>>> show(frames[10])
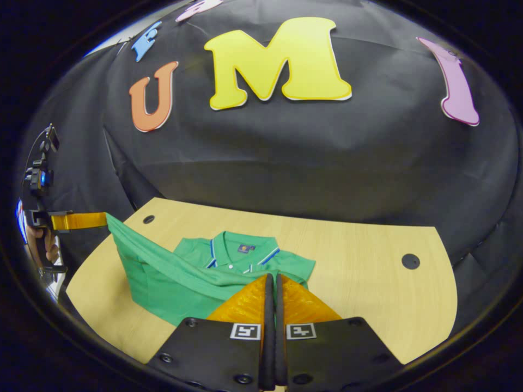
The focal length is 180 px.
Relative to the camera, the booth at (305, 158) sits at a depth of 39.0 cm.
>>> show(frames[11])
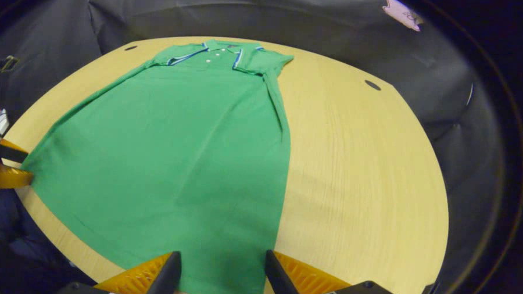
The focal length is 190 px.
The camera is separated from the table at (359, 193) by 18.6 cm.
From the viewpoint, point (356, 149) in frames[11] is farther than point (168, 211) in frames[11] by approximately 10.1 cm.
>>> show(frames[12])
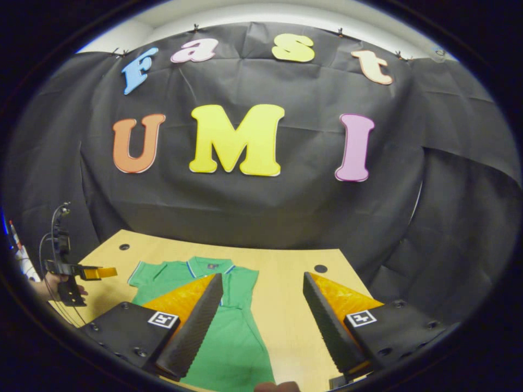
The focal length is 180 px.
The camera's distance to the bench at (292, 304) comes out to 41.6 cm.
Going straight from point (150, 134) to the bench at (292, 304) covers 89.7 cm.
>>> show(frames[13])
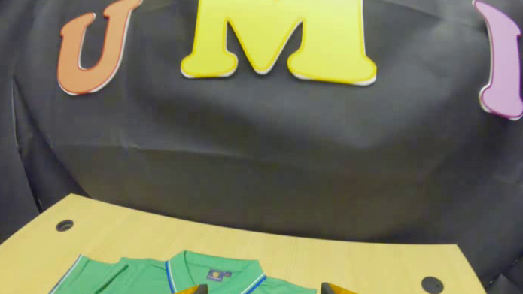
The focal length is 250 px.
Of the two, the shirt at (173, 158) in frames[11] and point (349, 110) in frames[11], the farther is point (349, 110) in frames[11].
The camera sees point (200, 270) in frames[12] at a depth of 54.1 cm.
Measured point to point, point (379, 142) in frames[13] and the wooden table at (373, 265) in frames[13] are 27.1 cm apart.
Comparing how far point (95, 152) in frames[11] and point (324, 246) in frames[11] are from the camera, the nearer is point (324, 246) in frames[11].
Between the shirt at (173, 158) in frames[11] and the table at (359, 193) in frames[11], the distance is 21.0 cm.
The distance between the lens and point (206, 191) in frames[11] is 15.7 cm.
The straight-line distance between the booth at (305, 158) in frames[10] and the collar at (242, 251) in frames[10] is 29.6 cm.
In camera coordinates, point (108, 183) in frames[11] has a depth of 14.0 cm.
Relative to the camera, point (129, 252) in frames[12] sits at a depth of 55.9 cm.
